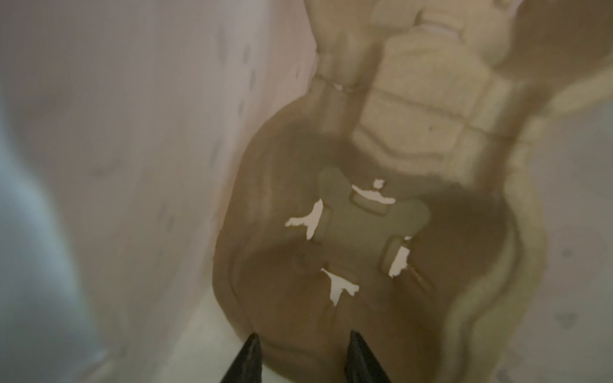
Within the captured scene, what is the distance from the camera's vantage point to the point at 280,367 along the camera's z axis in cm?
9.3

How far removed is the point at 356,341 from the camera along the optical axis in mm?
82

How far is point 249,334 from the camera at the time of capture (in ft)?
0.32

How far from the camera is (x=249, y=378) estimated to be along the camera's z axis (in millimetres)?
68

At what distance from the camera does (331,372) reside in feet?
0.30

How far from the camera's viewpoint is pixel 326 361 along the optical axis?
0.303 feet

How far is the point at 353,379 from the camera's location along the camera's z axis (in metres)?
0.08
